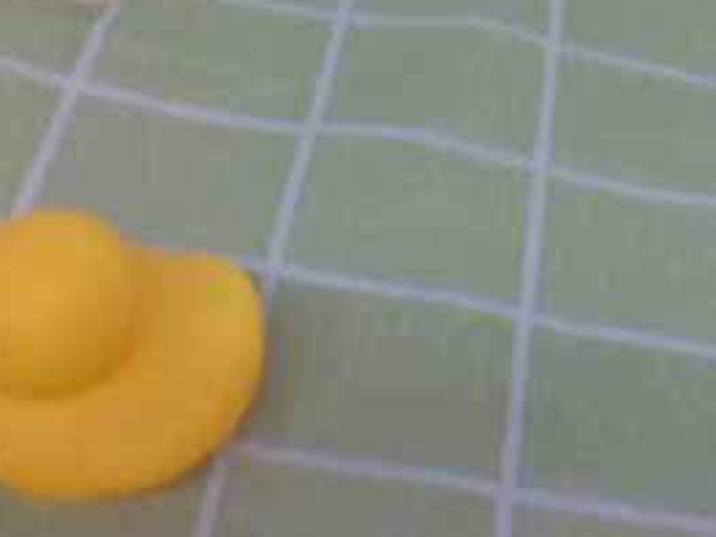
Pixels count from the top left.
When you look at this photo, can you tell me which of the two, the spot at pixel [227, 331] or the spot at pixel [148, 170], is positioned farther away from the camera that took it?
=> the spot at pixel [148, 170]
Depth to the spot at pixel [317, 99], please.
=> ~34.5 cm
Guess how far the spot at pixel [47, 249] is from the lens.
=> ~26.2 cm
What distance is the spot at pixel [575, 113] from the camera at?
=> ~34.9 cm
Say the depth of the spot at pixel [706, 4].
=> ~38.0 cm
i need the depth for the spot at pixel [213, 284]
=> ~28.5 cm
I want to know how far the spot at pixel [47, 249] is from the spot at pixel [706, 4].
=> ~18.5 cm
